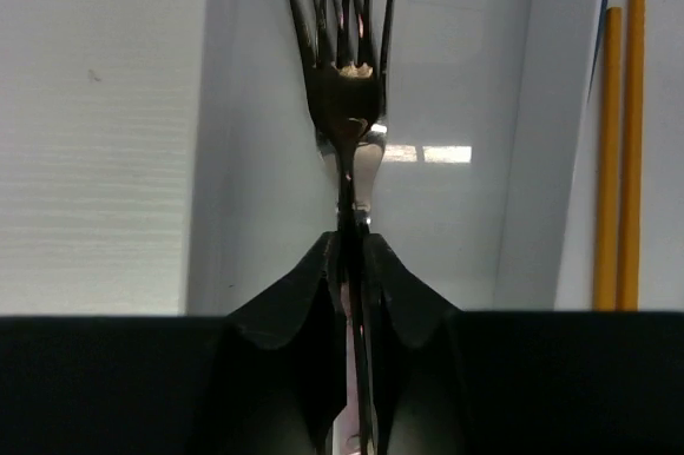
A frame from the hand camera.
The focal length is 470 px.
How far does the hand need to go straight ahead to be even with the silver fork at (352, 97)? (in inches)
1.0 in
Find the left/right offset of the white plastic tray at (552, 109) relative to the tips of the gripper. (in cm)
Right by 6.8 cm
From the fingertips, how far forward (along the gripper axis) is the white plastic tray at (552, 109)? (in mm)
37 mm
